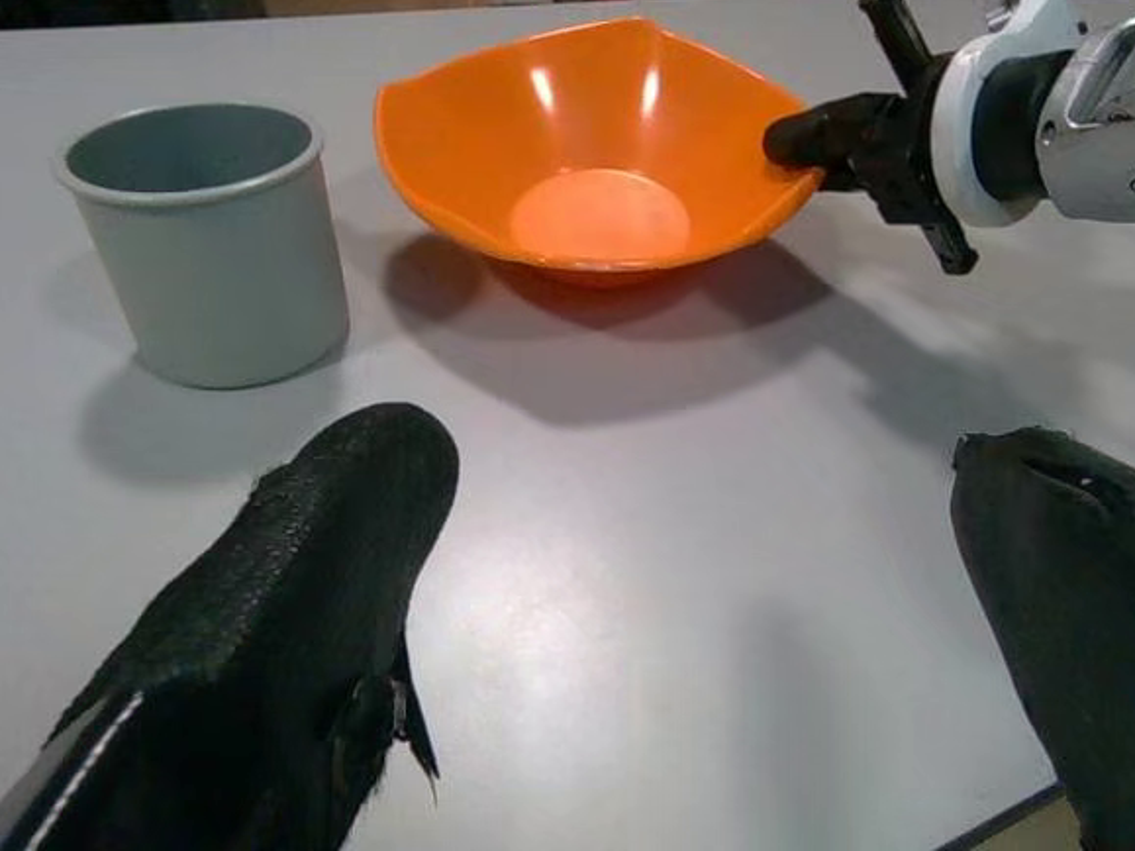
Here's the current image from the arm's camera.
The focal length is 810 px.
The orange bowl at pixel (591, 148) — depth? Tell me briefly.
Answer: Estimated at 418 mm.
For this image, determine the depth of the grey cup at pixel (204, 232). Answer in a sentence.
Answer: It's 246 mm away.
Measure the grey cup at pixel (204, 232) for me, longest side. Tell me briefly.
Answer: Around 106 mm, longest side.
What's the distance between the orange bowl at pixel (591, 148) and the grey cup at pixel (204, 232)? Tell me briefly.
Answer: ~217 mm
